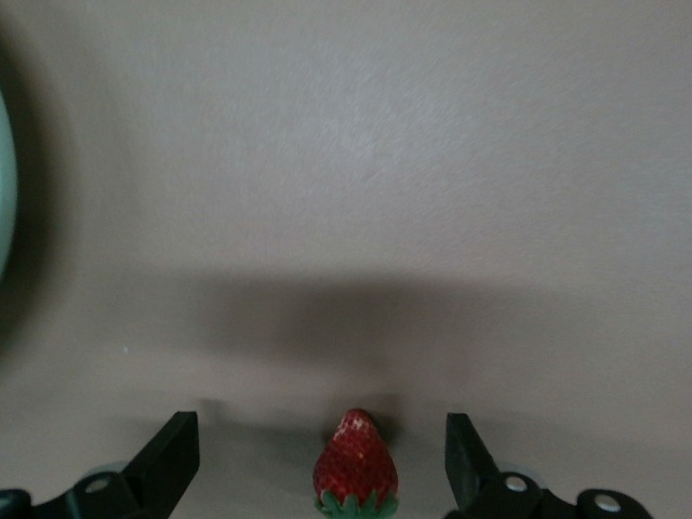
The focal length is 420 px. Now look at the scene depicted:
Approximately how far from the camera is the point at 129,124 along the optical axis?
0.486 feet

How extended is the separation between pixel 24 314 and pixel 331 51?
149 millimetres

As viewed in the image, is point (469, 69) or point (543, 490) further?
point (469, 69)

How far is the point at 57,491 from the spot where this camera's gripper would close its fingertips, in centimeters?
10.9

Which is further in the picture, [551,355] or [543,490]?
[551,355]

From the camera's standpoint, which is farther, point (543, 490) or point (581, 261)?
point (581, 261)

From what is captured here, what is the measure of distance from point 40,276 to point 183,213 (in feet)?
0.195

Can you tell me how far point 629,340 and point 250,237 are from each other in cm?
14.2

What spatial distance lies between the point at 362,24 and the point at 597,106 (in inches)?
3.35

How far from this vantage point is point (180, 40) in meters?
0.145

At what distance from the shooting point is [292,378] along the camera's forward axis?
0.157 metres

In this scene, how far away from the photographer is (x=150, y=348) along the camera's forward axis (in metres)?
0.157

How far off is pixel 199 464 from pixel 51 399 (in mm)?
64

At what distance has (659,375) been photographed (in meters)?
0.151

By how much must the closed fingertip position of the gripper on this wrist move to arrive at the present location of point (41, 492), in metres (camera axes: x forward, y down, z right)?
(0.001, 0.028, -0.112)

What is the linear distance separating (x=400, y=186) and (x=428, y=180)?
0.010 meters

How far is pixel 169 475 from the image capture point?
12.6 centimetres

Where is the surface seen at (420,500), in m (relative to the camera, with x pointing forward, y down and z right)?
(0.160, 0.091, 0.027)

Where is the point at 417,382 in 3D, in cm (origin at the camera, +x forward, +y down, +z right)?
(15.5, 4.4, 2.5)

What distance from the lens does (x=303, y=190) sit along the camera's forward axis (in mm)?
149

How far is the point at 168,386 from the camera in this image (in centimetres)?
15.9

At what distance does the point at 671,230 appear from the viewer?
0.478ft

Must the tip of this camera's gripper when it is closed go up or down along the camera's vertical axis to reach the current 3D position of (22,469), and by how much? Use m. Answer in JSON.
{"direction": "down", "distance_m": 0.019}

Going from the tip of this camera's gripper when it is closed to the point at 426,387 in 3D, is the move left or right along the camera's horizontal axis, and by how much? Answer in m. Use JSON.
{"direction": "right", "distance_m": 0.039}

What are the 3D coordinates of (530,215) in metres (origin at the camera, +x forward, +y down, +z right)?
(0.147, -0.017, 0.064)
